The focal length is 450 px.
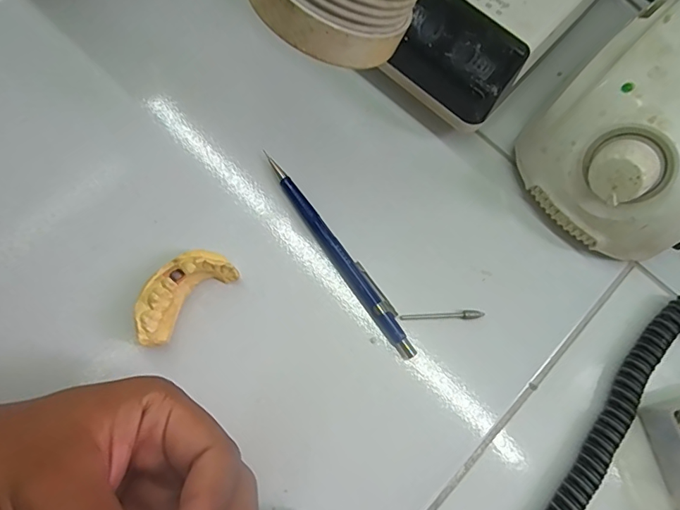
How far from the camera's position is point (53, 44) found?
0.329 metres

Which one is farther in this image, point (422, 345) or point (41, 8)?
point (41, 8)

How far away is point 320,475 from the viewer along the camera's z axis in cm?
22.7

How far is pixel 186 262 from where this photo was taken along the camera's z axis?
232mm

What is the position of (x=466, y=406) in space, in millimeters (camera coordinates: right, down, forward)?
(66, 80, 239)

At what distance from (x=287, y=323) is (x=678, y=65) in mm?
226

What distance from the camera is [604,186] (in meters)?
0.216

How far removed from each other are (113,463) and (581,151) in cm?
24.9

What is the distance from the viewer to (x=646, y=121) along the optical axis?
8.22 inches

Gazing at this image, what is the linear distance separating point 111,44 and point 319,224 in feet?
0.785

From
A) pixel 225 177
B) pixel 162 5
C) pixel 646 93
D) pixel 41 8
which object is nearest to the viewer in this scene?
pixel 646 93

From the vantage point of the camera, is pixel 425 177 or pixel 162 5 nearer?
pixel 425 177

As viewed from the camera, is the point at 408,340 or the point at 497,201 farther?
the point at 497,201

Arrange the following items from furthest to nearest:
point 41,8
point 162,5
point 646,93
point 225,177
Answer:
1. point 162,5
2. point 41,8
3. point 225,177
4. point 646,93

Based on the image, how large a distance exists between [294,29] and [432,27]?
0.355ft

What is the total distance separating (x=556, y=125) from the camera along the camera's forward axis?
238 millimetres

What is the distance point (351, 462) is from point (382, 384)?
41 millimetres

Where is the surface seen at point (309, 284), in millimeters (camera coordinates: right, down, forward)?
(-17, 16, 253)

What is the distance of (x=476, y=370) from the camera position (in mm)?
246

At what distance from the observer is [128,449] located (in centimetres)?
16.7

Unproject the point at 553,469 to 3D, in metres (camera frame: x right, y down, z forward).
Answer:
(0.108, 0.109, 0.230)

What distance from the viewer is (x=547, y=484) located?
22.8 cm

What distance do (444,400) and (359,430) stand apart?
0.047 metres
